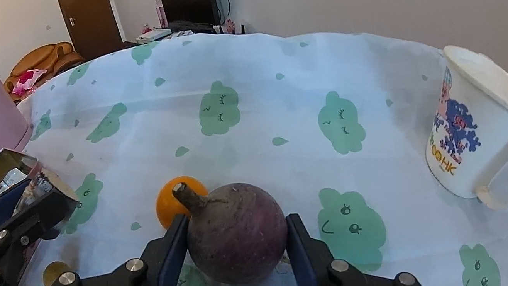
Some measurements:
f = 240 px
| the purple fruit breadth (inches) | 1.7 |
